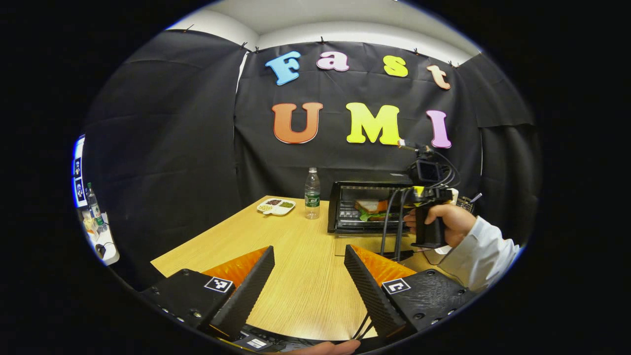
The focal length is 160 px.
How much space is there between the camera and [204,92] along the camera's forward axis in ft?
1.925

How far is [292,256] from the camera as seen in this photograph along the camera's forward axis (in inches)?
13.91

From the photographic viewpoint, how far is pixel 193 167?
0.638 meters

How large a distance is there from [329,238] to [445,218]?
0.332m

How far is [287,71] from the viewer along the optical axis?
807 mm

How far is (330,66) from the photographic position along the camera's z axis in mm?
784

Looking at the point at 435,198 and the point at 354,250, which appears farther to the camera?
the point at 435,198

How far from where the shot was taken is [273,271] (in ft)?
0.933

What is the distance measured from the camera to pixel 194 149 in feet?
2.068

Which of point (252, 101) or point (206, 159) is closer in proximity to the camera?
point (206, 159)

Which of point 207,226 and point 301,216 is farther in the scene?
point 207,226

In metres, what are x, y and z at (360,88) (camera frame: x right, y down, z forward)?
(0.293, -0.660, 0.794)

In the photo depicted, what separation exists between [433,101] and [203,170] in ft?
4.850

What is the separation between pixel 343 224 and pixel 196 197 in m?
0.742

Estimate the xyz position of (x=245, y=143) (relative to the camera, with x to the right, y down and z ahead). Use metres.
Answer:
(-0.420, -0.266, 0.892)

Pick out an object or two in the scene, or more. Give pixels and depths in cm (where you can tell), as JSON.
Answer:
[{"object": "oven", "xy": [372, 207], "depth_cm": 47.6}, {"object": "water bottle", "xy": [312, 193]}, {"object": "divided snack tray", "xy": [276, 206], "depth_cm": 65.9}, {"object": "white sleeve", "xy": [485, 251]}, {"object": "bare wooden desk", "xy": [305, 256], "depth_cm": 35.3}]

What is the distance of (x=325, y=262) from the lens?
1.090 ft

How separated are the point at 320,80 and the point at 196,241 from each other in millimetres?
1115
